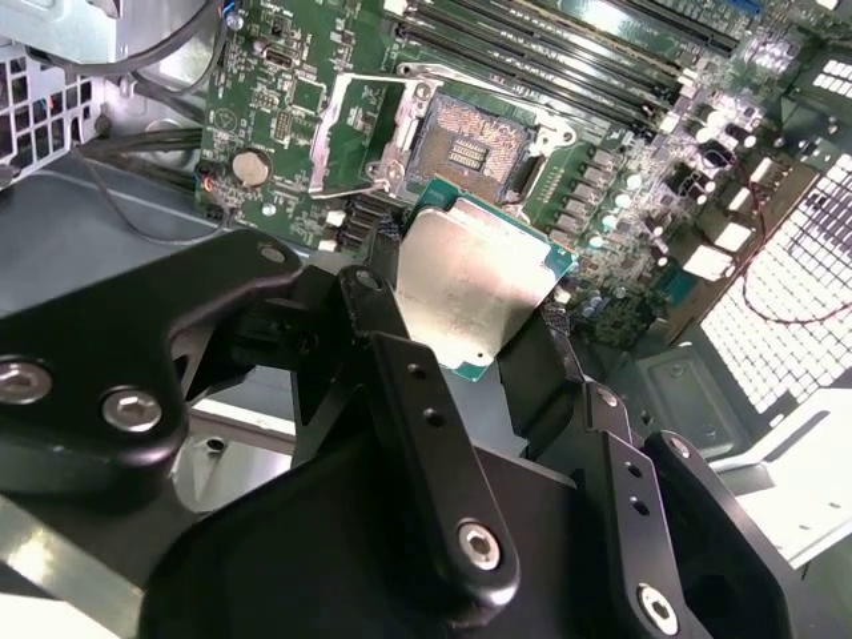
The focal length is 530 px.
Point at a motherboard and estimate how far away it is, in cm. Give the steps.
Location: (610, 123)
Opposite edges: (207, 173), (787, 173)
Size in the image = 787 - 207 = 580 px
Real size: about 31.8 cm
Depth = focal length * real size / size in the image = 530 * 31.8 / 580 = 29.1 cm
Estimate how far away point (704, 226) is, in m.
0.30
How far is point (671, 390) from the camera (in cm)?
29.1
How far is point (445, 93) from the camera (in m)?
0.28
